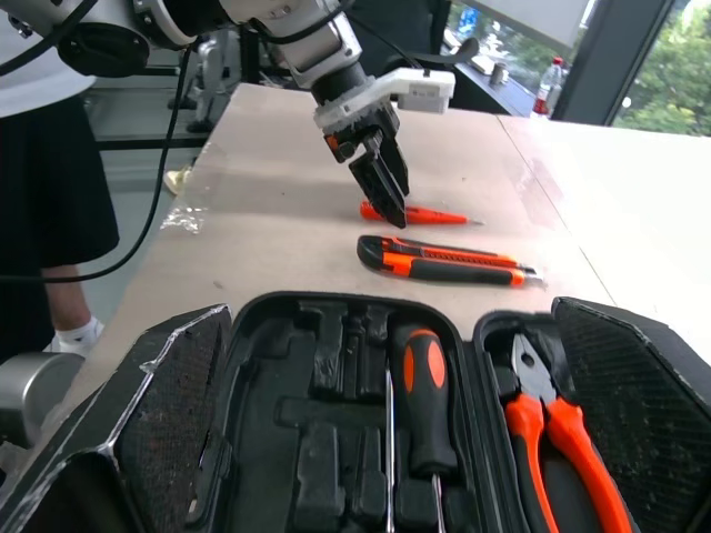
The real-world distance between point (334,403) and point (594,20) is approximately 128.3 cm.
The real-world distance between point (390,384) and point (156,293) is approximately 17.6 cm.
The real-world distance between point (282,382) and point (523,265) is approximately 21.7 cm.
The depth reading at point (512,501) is 19.7 cm.
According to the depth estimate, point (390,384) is 24.6 cm from the camera.
